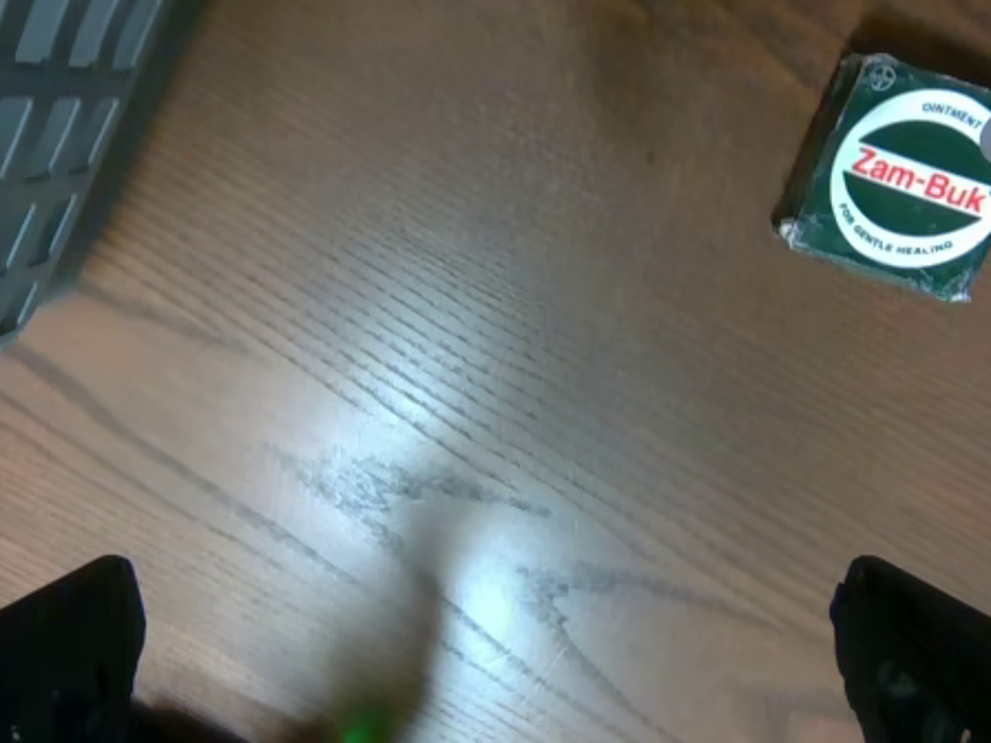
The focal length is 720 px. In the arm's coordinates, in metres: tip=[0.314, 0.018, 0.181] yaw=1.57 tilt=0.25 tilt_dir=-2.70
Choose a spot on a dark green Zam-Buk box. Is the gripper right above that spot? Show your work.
Dark green Zam-Buk box: pixel (905, 193)
Spot straight below the gripper: (532, 318)
Gap right in the image ~ 0.120 m
Gap up in the image ~ 0.050 m
Image right, in the arm's axes = (cos(yaw), sin(yaw)) = (cos(1.57), sin(1.57)) = (0.001, 1.000)
Image up, in the arm's axes = (-sin(yaw), cos(yaw)) = (-1.000, 0.001)
Move = gap right * image right + gap up * image up = 0.120 * (0.001, 1.000) + 0.050 * (-1.000, 0.001) = (-0.050, 0.120) m
Target = tip + move = (0.314, 0.018) + (-0.050, 0.120) = (0.264, 0.138) m
Length of the move = sqrt((-0.050)**2 + 0.120**2) = 0.130 m
Lined up (within 0.02 m)? 0.130 >= 0.02, so no
